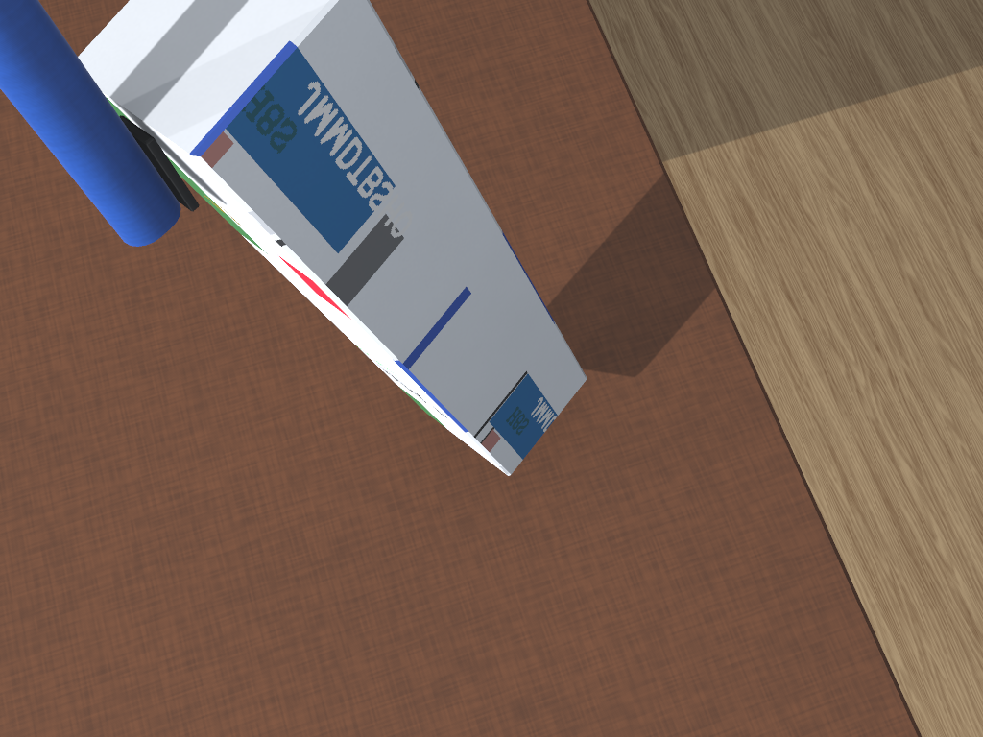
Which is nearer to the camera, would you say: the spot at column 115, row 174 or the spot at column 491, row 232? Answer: The spot at column 115, row 174, it seems.
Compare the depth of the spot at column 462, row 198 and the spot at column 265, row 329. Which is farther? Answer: The spot at column 265, row 329, it's more distant.
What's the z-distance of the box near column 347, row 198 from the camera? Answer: Its depth is about 20.0 centimeters.
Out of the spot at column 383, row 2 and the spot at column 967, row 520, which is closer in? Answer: The spot at column 383, row 2 is closer to the camera.
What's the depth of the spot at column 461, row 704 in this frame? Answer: I'd estimate 33.2 centimeters.
